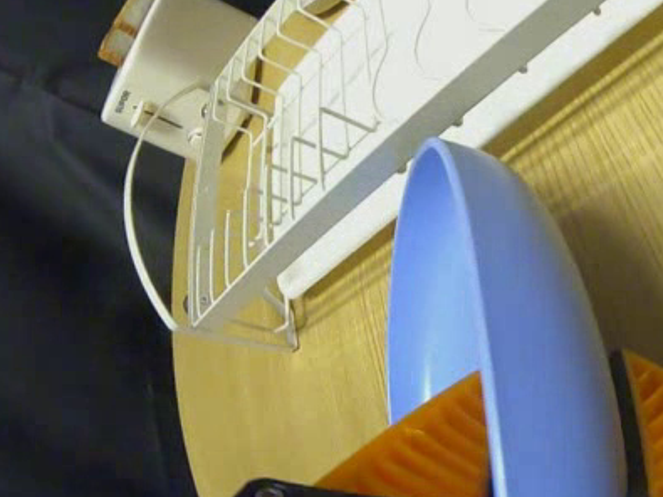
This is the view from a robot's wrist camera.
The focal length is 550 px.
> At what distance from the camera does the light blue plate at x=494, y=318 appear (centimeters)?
About 10.0 centimeters.
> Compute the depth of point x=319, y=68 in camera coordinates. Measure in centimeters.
Roughly 44.4 centimeters from the viewpoint.
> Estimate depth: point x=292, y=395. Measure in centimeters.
Around 38.4 centimeters.
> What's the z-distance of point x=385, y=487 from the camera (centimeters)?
I'd estimate 9.6 centimeters.
